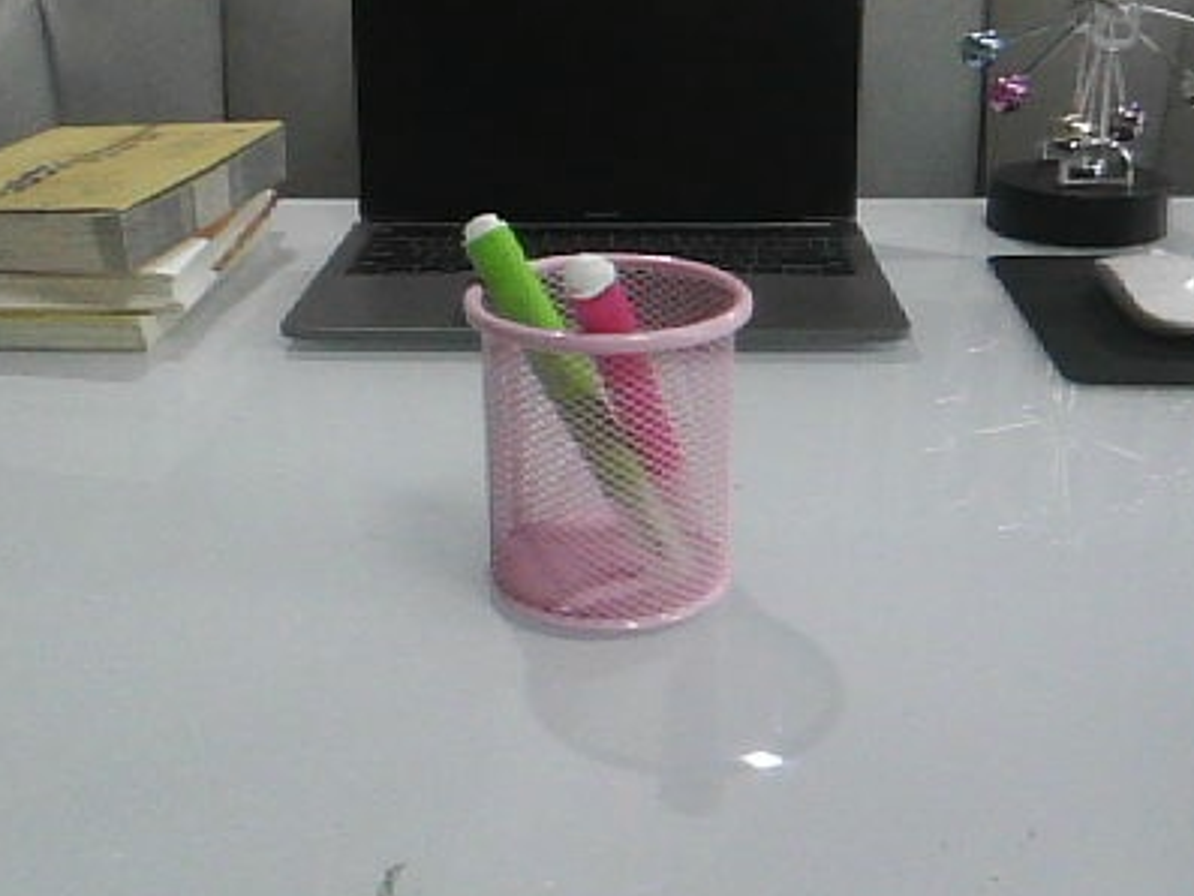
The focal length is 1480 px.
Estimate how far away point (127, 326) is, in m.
0.707
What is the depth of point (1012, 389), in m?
0.662
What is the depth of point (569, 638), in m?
0.460
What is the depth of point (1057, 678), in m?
0.444
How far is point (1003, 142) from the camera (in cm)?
113.6
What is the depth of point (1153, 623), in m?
0.473
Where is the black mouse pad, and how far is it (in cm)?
(1099, 332), 72.2 cm
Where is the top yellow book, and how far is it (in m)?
(76, 205), 0.703 m
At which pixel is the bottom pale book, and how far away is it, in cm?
(133, 332), 70.6 cm
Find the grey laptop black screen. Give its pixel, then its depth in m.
(630, 55), 0.872 m
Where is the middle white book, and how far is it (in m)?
(169, 278), 0.714 m
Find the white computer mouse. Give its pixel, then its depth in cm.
(1171, 293), 70.7 cm
